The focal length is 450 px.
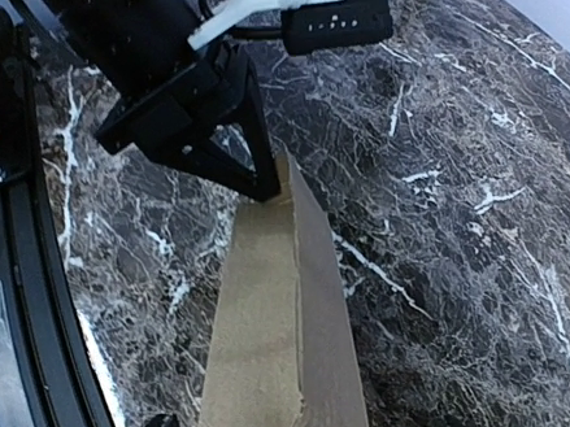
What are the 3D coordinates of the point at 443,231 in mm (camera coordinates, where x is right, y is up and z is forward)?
(135, -16, 363)

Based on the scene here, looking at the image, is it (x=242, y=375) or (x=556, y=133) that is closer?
(x=242, y=375)

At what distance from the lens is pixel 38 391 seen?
0.901ft

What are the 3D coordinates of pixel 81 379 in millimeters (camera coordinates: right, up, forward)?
(-148, -119, 283)

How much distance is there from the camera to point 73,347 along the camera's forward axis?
0.972 ft

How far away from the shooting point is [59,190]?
0.372 m

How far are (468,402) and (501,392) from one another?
3.0cm

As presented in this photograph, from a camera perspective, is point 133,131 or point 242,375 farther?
point 133,131

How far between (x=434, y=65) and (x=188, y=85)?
40.1 centimetres

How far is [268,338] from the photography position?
174 millimetres

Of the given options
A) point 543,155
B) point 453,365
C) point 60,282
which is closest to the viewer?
point 453,365

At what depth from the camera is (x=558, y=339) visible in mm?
309

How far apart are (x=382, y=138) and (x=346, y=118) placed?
4.2cm

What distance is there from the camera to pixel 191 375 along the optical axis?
29.1 cm

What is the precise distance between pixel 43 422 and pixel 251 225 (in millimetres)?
209

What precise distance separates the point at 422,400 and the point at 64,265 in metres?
0.295

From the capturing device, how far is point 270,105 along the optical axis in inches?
17.20

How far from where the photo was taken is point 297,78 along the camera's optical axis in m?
0.462

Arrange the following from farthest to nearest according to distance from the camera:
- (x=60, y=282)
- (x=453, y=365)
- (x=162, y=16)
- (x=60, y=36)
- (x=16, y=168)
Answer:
(x=60, y=36) → (x=16, y=168) → (x=60, y=282) → (x=453, y=365) → (x=162, y=16)

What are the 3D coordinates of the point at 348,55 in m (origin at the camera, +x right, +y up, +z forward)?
(0.073, 0.183, 0.489)

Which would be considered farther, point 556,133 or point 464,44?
point 464,44

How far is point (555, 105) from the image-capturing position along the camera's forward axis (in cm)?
46.9

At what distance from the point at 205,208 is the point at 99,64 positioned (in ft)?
0.614
